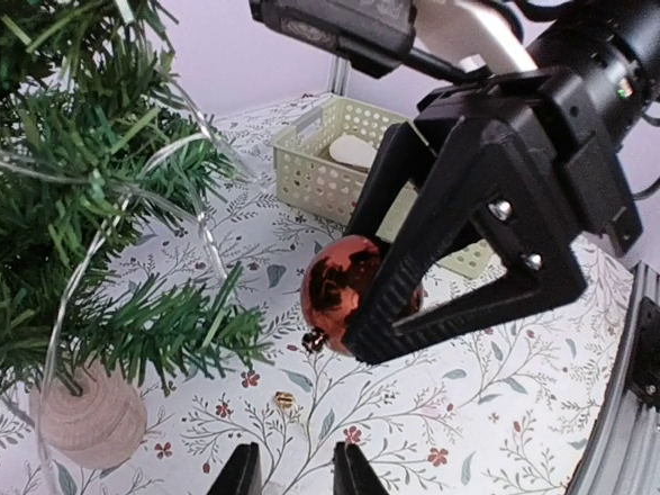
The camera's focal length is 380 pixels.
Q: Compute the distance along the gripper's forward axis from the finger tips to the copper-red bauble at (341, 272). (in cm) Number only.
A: 5.5
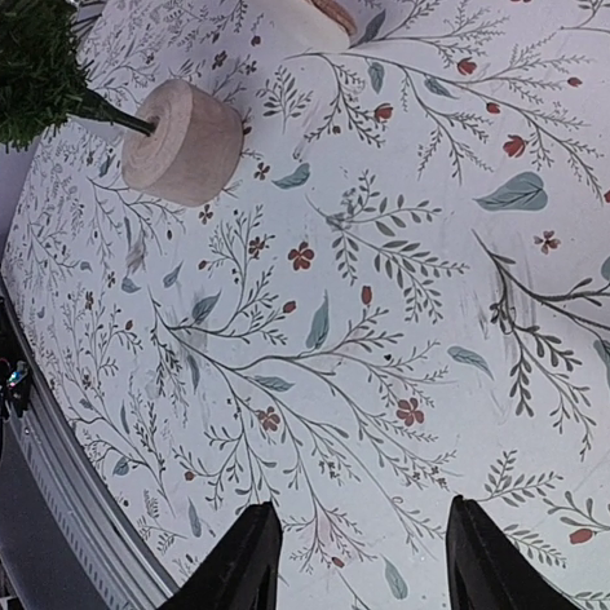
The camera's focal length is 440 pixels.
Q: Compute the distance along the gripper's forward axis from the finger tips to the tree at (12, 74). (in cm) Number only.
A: 11.5
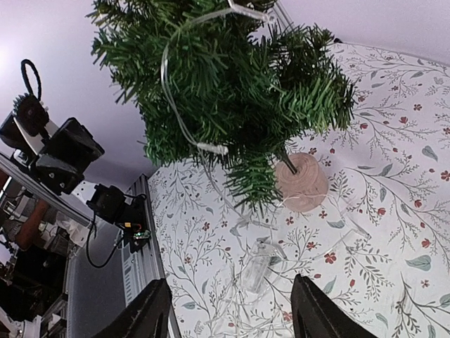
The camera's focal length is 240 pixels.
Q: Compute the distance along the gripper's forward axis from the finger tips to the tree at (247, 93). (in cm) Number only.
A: 14.2
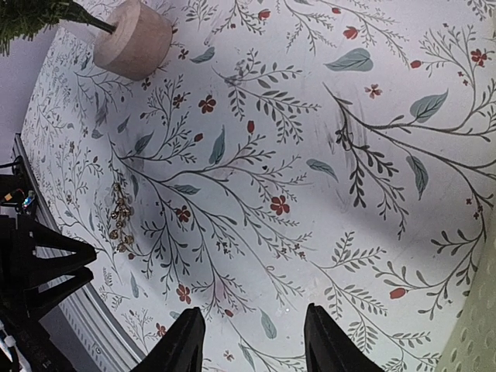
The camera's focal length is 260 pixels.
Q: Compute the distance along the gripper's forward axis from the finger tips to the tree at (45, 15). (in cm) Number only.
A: 12.8
